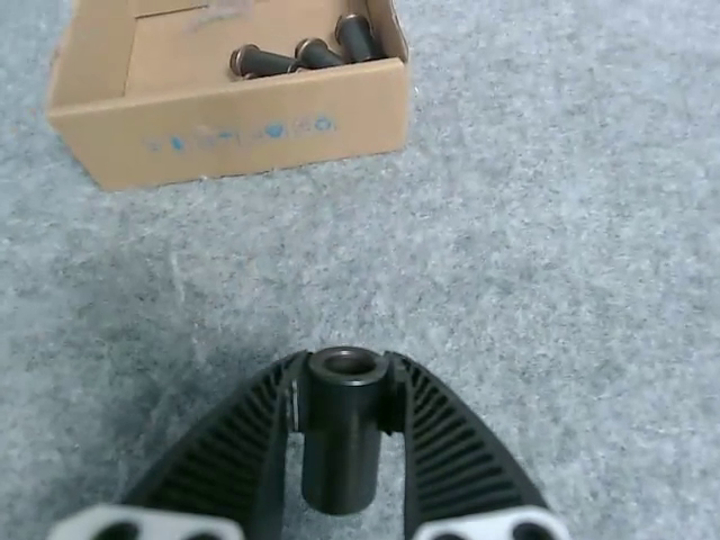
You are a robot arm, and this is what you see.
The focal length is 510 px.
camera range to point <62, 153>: 25.9 cm
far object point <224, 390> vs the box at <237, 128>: The box at <237, 128>
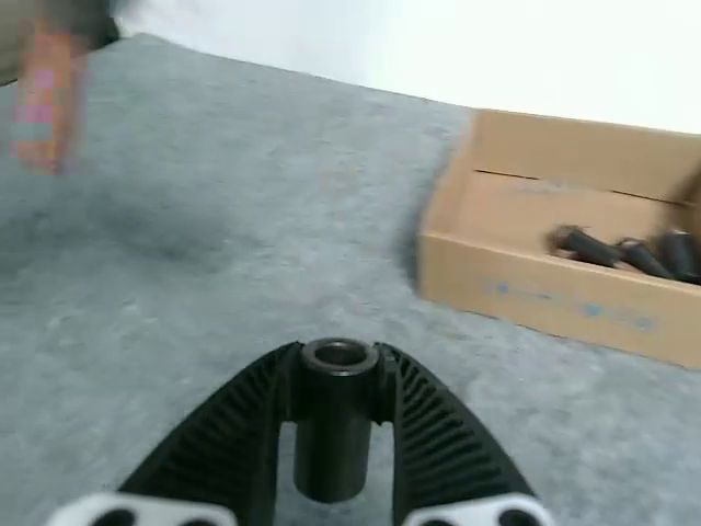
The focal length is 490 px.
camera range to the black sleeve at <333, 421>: 11.2 cm
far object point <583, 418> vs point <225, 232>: Point <225, 232>
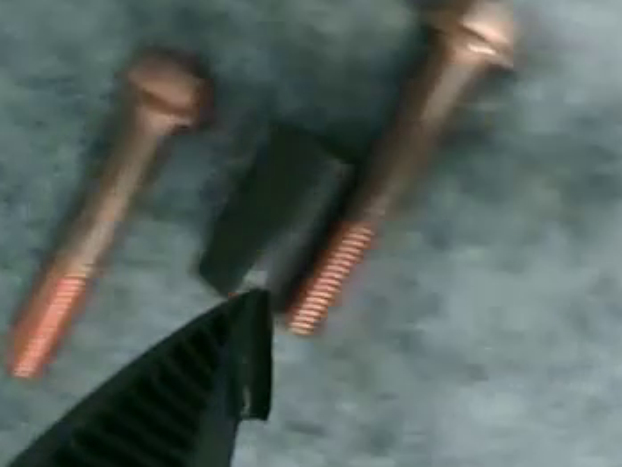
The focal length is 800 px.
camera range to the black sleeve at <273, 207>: 14.6 cm
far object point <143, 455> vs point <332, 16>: Point <332, 16>
